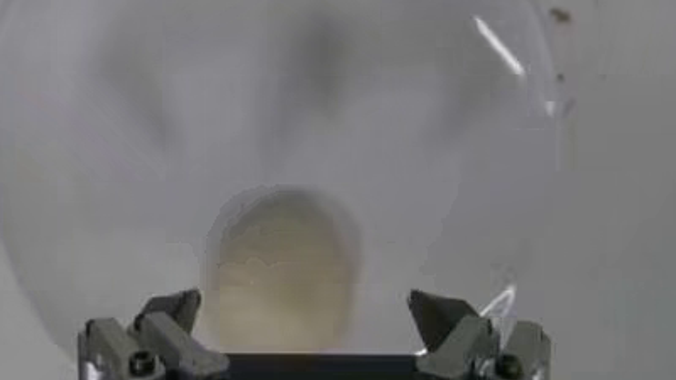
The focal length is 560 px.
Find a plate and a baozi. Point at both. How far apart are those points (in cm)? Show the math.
Plate: pixel (274, 112), depth ≈ 31.4 cm
Baozi: pixel (278, 267), depth ≈ 31.3 cm
Difference across the image ≈ 8.8 cm
Depth difference = 31.4 - 31.3 = 0.1 cm
Straight-line distance = √(difference across the image² + depth difference²) = √(8.8² + 0.1²) = 8.8 cm
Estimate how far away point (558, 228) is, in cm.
34.5
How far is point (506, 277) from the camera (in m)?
0.340
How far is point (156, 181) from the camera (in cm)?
30.5
